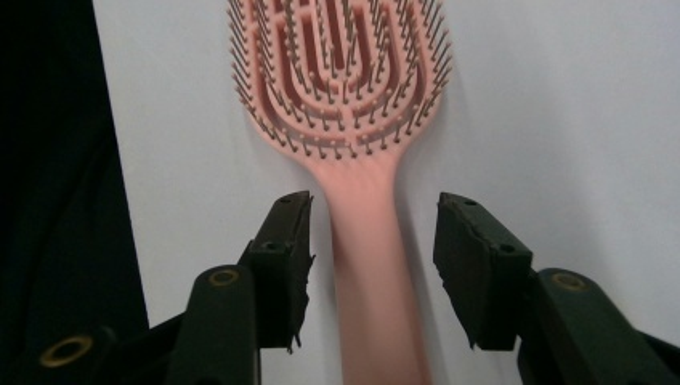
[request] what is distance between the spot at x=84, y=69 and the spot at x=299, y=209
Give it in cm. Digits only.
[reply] 21.9
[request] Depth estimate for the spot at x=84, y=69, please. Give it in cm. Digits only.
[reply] 22.0
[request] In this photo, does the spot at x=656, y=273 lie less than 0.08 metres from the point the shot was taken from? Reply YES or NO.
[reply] NO
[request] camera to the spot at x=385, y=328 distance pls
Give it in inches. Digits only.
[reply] 3.4
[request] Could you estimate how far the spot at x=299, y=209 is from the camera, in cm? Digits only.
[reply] 8.7
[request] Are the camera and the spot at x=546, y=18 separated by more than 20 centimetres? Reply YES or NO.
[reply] NO
